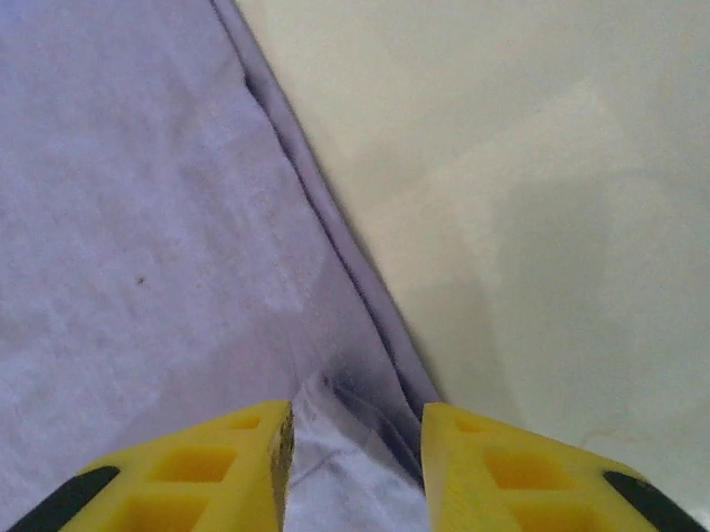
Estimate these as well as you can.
Q1. From where this photo was taken, how far away is the surface at (91, 345)?
[A] 12 cm
[B] 6 cm
[C] 8 cm
[D] 18 cm
A1. [D] 18 cm

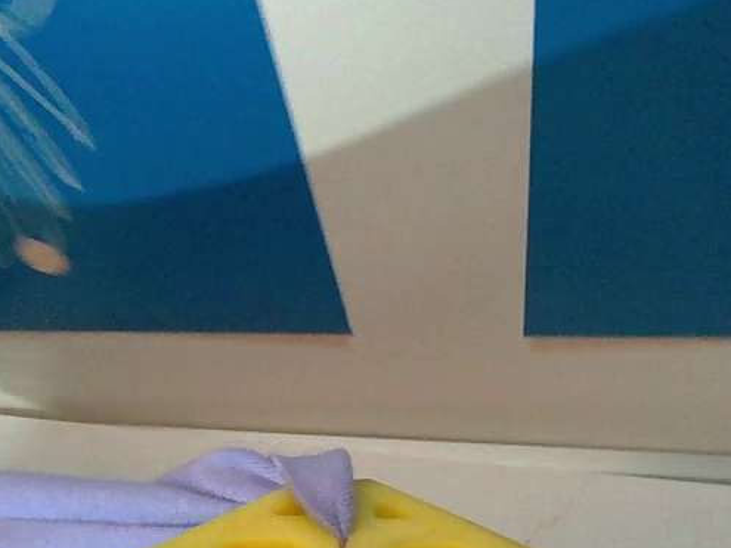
Q2. From where this photo was taken, how far away is the surface at (563, 423)?
[A] 103 cm
[B] 47 cm
[C] 224 cm
A2. [B] 47 cm

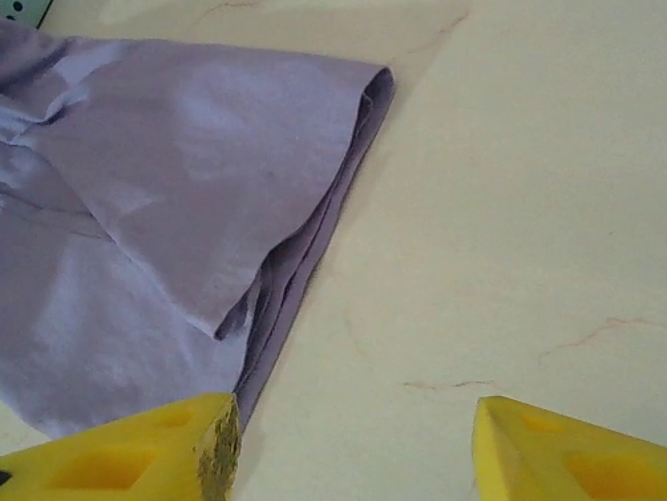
Q3. From where this photo was taken, how far away is the surface at (287, 356)?
[A] 12 cm
[B] 50 cm
[C] 24 cm
A3. [C] 24 cm

